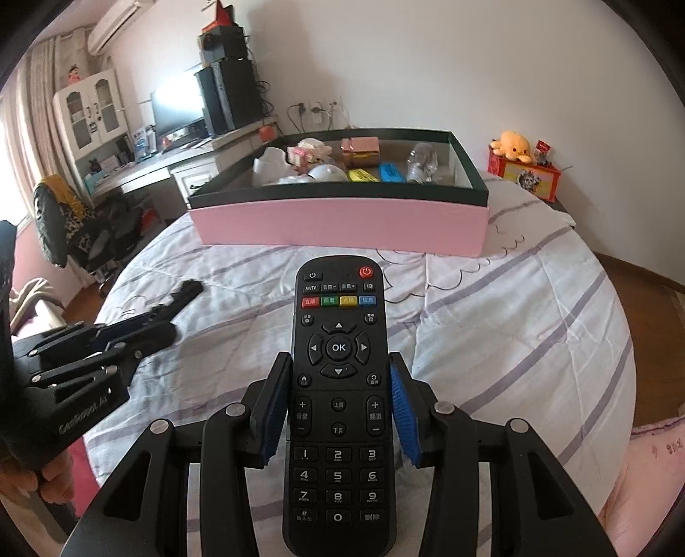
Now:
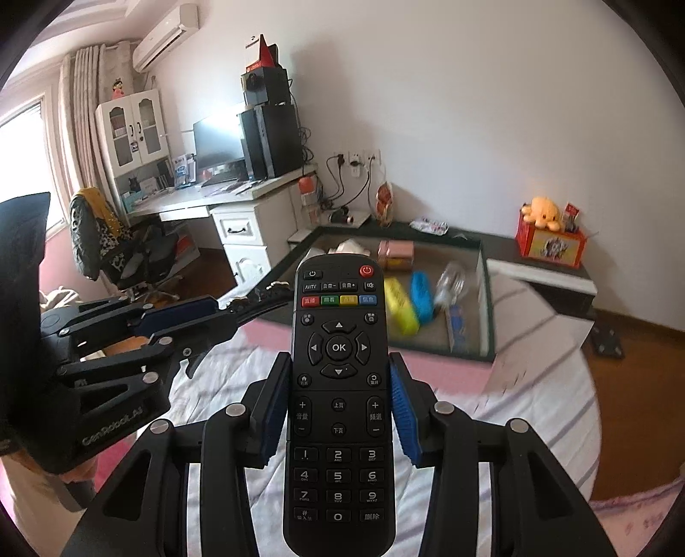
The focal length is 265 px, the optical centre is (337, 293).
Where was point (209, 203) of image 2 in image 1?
[169, 163]
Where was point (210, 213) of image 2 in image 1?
[171, 173]
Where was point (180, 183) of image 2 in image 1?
[141, 156]
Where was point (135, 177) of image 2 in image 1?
[96, 158]
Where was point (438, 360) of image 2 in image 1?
[422, 202]
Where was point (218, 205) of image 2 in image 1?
[179, 164]
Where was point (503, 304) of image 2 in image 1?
hidden
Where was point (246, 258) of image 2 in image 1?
hidden
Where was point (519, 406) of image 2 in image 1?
[527, 267]
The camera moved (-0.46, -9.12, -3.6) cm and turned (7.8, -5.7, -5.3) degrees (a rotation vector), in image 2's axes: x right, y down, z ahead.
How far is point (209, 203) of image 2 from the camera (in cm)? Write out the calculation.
Match in image 1: (169, 163)
Lens distortion: too large to triangulate
Depth: about 107.7 cm
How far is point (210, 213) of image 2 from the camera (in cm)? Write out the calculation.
Match in image 1: (171, 173)
Lens distortion: too large to triangulate
Depth: about 110.4 cm
